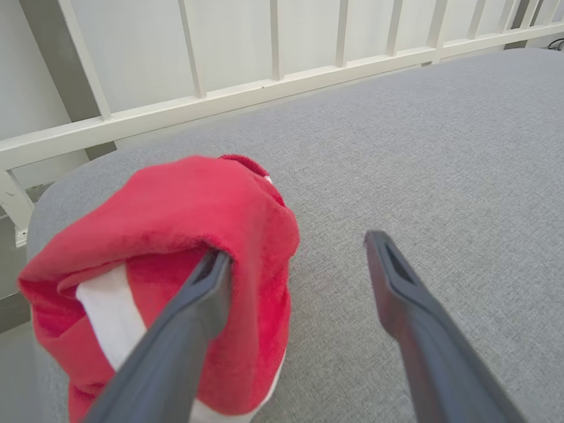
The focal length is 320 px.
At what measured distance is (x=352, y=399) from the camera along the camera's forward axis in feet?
0.458

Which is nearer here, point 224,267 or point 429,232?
point 224,267

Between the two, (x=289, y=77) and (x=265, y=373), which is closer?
(x=265, y=373)

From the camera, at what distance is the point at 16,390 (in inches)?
18.10

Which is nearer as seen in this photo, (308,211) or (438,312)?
(438,312)

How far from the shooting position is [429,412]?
62mm

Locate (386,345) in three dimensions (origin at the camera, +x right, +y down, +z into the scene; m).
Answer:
(0.052, 0.066, 0.155)

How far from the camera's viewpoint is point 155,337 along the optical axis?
2.73 inches

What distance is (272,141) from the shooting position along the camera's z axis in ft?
0.923

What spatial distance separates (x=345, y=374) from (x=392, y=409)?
2.4 centimetres

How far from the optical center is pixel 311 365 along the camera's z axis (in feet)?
0.492

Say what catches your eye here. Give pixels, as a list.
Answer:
- red garment [179, 217]

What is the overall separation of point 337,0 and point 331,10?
2.6 centimetres

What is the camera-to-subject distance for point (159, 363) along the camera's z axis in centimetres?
6.5

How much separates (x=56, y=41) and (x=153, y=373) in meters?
0.836

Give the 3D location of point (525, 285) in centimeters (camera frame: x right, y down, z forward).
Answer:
(14.2, 4.3, 17.9)

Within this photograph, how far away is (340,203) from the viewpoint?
8.84 inches

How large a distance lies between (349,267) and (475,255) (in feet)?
0.263
